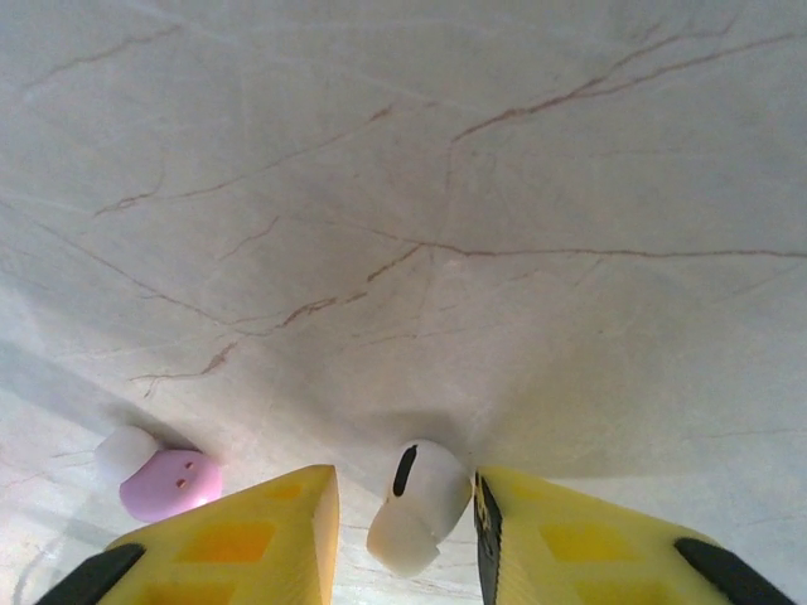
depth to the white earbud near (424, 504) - 8.7 centimetres.
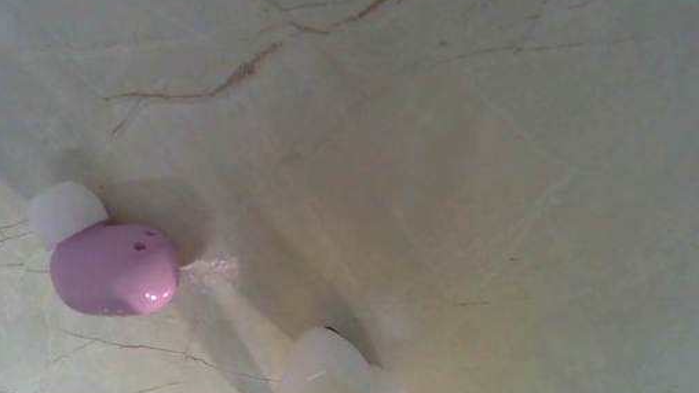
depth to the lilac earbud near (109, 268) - 8.4 centimetres.
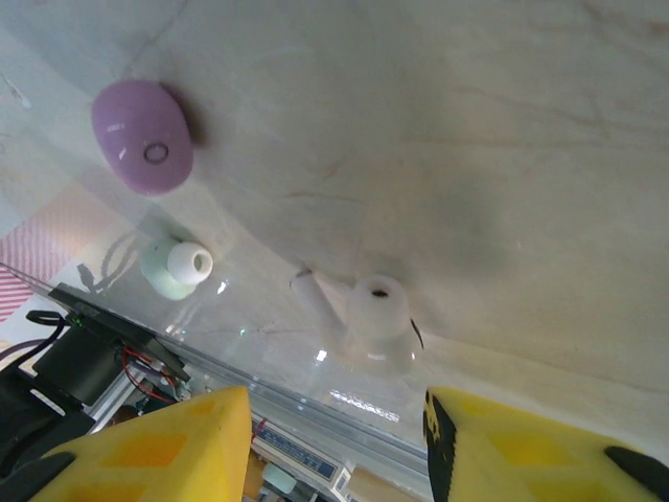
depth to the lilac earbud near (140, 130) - 6.8 centimetres.
